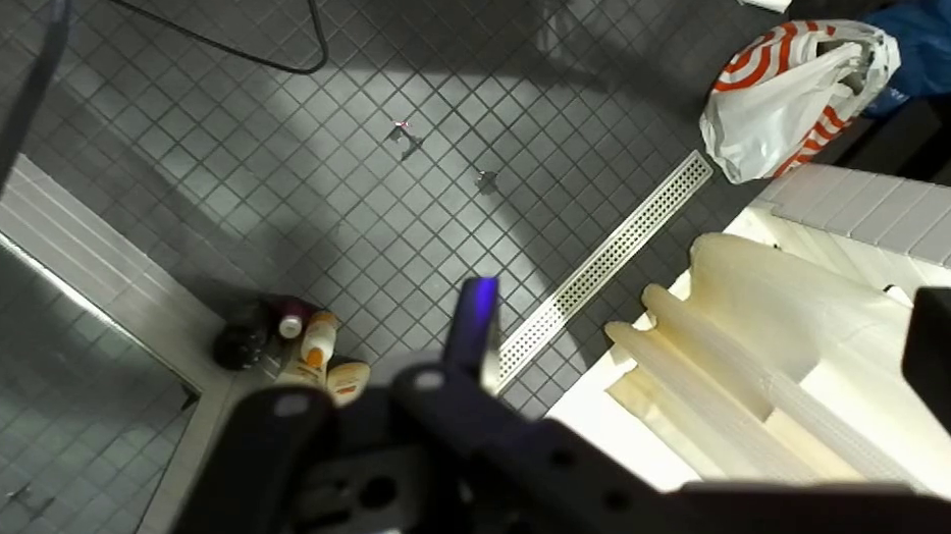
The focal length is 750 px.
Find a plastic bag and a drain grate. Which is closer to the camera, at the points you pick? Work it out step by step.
Plastic bag: at (796, 85), depth ≈ 138.9 cm
Drain grate: at (529, 339), depth ≈ 157.3 cm
Compare the depths: 138.9 < 157.3
Answer: plastic bag
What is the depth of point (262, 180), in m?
1.413
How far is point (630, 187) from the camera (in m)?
1.579
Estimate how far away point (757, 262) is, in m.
1.384
